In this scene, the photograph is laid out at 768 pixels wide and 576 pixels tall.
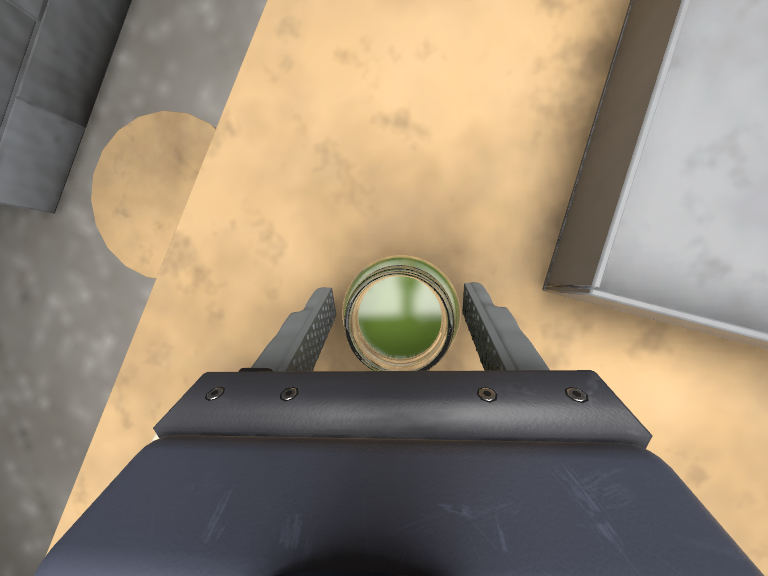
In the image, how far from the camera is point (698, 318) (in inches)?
5.17

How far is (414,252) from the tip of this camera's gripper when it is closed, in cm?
4.5

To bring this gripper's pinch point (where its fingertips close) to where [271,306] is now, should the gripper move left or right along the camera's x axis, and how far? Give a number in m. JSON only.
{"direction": "left", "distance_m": 0.093}

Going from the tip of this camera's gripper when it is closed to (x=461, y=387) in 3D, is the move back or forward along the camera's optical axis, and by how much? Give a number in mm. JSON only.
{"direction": "back", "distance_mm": 95}

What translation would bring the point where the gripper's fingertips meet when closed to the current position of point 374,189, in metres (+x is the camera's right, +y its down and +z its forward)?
(-0.015, -0.077, 0.029)

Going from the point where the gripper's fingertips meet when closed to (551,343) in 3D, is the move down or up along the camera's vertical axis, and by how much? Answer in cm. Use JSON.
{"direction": "down", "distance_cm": 3.1}

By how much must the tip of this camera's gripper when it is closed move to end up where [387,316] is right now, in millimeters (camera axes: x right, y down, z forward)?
(-6, 8, -26)

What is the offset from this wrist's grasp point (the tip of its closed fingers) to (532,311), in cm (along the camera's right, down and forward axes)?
(9.4, 0.9, 2.3)

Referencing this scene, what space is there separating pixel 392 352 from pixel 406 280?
3.7 centimetres

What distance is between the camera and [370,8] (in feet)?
0.618

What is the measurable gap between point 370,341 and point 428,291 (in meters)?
0.039

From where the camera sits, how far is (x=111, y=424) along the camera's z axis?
21.9 cm

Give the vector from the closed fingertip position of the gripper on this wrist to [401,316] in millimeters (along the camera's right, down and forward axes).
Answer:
(1, 7, -27)

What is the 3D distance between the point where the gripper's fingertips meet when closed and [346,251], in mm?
59

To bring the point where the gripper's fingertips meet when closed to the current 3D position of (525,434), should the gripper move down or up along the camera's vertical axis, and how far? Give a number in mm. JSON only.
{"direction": "down", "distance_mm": 24}

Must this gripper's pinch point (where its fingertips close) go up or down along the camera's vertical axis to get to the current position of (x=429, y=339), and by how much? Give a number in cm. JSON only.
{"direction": "down", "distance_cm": 1.9}

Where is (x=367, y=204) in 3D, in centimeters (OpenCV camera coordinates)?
(-1.2, -6.0, 19.4)

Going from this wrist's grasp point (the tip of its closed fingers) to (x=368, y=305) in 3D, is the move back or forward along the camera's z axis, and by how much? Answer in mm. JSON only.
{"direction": "back", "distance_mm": 25}

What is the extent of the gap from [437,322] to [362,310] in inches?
1.51

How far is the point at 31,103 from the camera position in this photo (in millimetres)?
875
